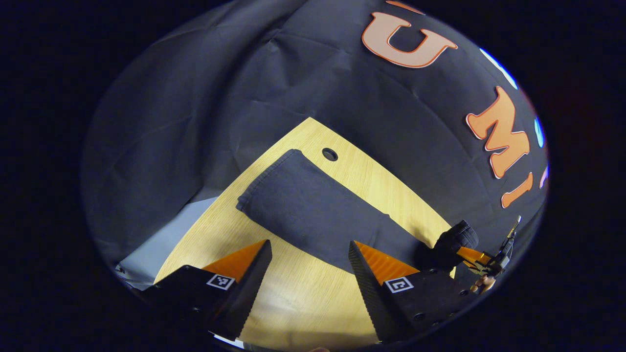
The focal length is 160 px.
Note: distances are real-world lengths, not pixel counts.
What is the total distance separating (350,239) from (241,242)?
9.05 inches

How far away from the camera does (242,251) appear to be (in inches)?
4.52

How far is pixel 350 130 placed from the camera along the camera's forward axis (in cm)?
62.3

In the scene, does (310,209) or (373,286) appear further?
(310,209)

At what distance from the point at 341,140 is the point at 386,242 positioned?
437mm

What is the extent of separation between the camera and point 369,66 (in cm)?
39.7

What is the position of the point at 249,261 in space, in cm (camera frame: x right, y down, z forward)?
(-4.9, 7.3, 9.9)

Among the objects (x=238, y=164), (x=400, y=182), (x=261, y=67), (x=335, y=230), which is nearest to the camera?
(x=335, y=230)

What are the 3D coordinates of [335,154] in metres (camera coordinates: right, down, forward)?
(0.076, -0.092, 0.501)

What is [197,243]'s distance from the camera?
0.187 metres

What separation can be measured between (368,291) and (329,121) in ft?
2.253

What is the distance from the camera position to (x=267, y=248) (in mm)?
134

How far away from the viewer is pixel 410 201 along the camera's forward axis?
54.3 centimetres

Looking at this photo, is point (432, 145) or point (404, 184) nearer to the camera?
point (432, 145)

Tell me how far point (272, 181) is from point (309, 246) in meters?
0.169

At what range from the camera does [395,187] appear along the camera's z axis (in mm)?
552

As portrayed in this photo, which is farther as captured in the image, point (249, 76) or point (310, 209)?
point (249, 76)

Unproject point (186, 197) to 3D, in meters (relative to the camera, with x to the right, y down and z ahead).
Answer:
(-0.740, 0.119, 0.689)

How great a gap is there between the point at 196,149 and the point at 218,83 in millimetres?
346

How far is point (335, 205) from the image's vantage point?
14.38 inches

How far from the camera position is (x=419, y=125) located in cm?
43.0

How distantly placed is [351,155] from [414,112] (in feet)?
0.992

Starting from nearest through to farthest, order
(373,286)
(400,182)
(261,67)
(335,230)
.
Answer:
(373,286), (335,230), (261,67), (400,182)
